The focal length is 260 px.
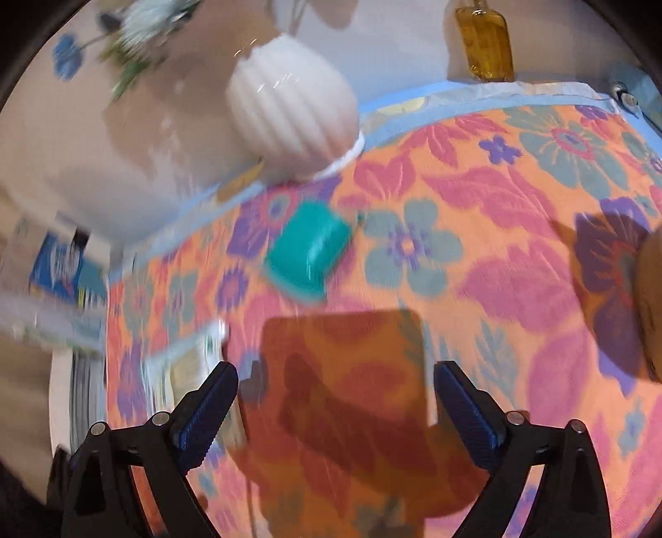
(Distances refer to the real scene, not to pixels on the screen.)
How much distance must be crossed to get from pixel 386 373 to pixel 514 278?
0.266 ft

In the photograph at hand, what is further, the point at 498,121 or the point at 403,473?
the point at 498,121

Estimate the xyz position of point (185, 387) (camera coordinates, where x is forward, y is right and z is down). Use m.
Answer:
(0.166, -0.117, 0.074)

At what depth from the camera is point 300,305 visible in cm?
15.4

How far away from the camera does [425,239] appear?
0.133 m

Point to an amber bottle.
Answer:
(484, 46)

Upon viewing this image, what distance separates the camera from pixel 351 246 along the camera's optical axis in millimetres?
153

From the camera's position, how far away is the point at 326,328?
142mm

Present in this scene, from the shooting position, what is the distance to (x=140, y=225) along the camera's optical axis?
339 millimetres

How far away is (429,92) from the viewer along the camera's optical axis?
18.9 centimetres

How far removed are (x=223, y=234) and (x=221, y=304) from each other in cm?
7.4

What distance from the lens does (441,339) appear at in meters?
0.113

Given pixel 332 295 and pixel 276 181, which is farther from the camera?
pixel 276 181

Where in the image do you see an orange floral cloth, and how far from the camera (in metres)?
(517, 257), 0.106 metres

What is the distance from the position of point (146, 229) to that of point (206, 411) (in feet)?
1.399

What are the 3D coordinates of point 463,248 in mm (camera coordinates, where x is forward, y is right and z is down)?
(122, 69, -24)

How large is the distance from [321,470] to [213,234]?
22.7cm

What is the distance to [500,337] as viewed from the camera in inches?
3.92
